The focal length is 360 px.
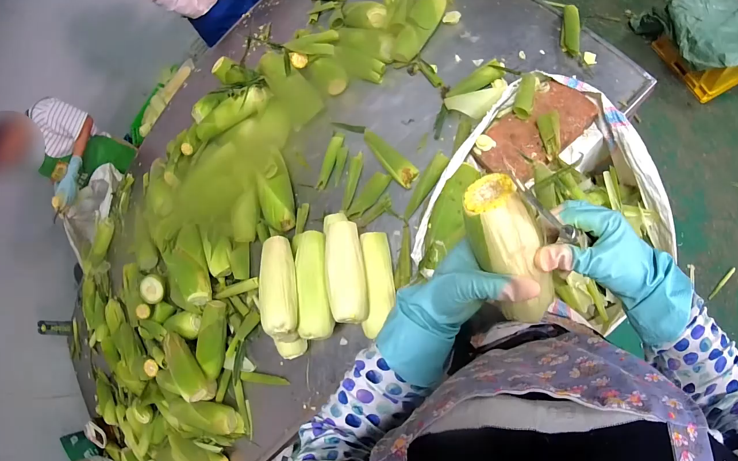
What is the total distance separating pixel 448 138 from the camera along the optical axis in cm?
66.6

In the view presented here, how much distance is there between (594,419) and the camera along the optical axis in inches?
6.06

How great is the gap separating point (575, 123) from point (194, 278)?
0.847 metres

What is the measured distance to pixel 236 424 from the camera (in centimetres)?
75.6

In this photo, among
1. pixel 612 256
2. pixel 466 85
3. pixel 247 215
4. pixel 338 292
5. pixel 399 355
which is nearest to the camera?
pixel 612 256

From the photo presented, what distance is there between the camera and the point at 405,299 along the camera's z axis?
374mm

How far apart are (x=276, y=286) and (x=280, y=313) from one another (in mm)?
50

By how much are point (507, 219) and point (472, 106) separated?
410 millimetres

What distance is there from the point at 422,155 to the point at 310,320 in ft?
1.218

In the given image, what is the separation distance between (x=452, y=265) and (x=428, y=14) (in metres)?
0.643

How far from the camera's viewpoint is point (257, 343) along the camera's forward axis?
2.564 ft

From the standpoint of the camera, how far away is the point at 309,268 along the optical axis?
0.602 metres

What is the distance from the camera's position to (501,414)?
17.9 cm

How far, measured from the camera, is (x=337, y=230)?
1.952 ft

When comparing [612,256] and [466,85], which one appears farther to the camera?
[466,85]

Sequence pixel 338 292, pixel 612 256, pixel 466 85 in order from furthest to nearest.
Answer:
pixel 466 85
pixel 338 292
pixel 612 256

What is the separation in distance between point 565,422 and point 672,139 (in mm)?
1779

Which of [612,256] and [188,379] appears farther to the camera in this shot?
[188,379]

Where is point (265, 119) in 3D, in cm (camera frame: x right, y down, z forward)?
(-26.9, -27.3, 82.8)

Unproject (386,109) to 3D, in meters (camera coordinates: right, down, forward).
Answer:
(0.029, -0.265, 0.746)

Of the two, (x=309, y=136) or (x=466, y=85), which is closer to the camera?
(x=466, y=85)

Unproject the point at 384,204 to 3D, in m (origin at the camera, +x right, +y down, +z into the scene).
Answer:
(0.030, -0.049, 0.682)

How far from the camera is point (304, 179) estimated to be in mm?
782
